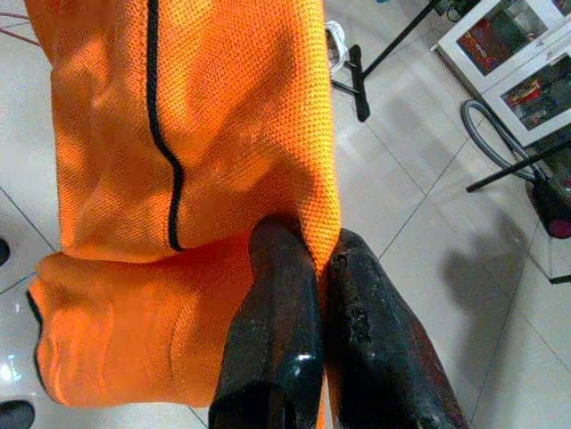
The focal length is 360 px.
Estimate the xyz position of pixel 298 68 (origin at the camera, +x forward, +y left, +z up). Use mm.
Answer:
(78, -3, 31)

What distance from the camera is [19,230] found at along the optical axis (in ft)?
2.43

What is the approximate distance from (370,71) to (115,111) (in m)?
1.25

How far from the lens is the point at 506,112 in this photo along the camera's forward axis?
5.000 ft

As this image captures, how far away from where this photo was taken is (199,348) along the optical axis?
12.1 cm

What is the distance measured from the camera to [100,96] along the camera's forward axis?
11.9 centimetres

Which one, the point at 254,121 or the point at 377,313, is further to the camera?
the point at 254,121

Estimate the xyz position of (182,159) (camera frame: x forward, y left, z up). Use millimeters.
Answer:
(111, 32, 16)

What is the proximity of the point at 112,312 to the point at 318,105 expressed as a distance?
15.0 cm

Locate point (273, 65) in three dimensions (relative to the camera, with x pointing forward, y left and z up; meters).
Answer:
(0.082, 0.003, 0.034)

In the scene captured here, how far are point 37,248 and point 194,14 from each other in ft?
2.71

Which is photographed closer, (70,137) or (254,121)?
(254,121)

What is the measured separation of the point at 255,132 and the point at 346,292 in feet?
0.15

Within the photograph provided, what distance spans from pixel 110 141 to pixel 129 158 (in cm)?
1.2

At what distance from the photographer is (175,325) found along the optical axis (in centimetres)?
12.9

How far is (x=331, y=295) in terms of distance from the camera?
72mm

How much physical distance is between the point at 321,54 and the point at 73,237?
140 mm

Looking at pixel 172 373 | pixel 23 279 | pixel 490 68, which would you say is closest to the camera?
pixel 172 373

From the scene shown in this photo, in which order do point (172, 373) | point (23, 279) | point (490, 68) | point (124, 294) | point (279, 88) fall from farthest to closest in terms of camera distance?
point (490, 68), point (23, 279), point (124, 294), point (172, 373), point (279, 88)

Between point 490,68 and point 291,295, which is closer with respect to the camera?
point 291,295

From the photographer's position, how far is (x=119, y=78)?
0.341 feet

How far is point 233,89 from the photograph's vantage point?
9.3 cm

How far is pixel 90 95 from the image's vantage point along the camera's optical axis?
129 mm
